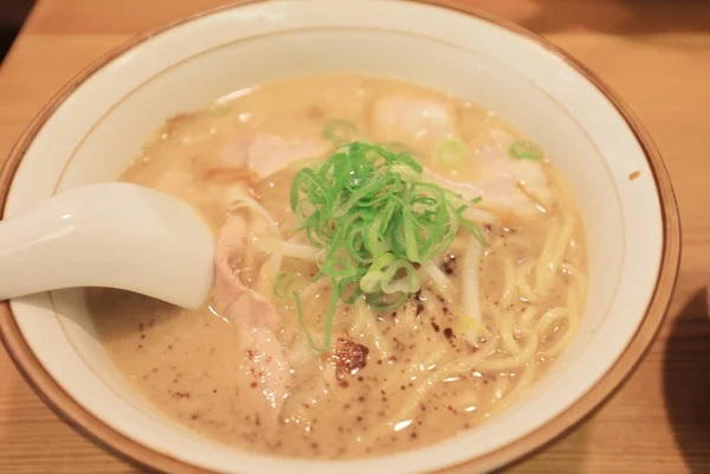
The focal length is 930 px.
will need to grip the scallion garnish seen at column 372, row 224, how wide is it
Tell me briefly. About 60 mm, judging by the image.
